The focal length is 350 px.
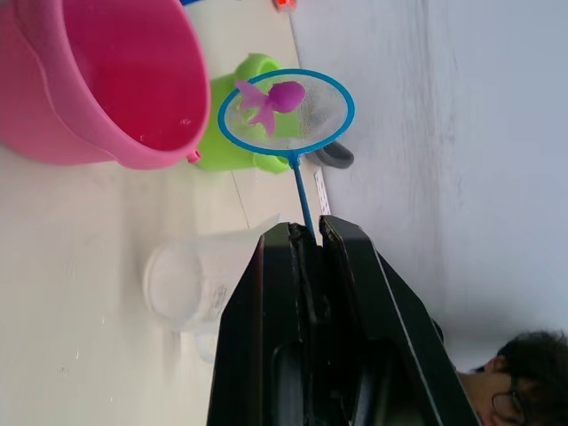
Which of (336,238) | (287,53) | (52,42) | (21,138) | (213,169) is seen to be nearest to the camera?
(336,238)

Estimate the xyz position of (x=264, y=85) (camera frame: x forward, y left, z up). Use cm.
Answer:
(21.1, 1.2, 7.4)

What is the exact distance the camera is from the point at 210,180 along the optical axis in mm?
408

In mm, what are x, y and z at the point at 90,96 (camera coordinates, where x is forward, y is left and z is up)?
(162, 90, 53)

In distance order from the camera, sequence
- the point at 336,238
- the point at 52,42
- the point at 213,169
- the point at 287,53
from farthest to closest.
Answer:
the point at 287,53 → the point at 213,169 → the point at 52,42 → the point at 336,238

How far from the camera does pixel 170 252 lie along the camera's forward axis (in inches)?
12.91

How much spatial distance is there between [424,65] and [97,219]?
67.0 centimetres

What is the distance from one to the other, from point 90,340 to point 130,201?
0.111m

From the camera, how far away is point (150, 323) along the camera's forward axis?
0.987ft

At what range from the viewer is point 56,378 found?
223 millimetres

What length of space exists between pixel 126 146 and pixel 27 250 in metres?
0.102

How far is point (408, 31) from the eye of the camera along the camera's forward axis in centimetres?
67.6

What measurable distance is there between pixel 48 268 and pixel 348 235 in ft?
0.742

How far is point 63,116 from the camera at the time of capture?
0.179 meters

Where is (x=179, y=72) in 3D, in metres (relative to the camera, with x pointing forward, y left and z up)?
(0.241, 0.072, 0.094)

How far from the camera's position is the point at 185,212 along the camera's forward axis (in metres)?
0.359

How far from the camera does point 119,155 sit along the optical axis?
0.612 feet

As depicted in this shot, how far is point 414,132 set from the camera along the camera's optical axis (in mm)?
760

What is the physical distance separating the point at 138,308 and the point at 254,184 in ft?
0.860

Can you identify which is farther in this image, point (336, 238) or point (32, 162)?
point (32, 162)

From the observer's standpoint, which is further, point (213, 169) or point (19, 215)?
point (213, 169)

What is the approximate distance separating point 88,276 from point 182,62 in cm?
16.7
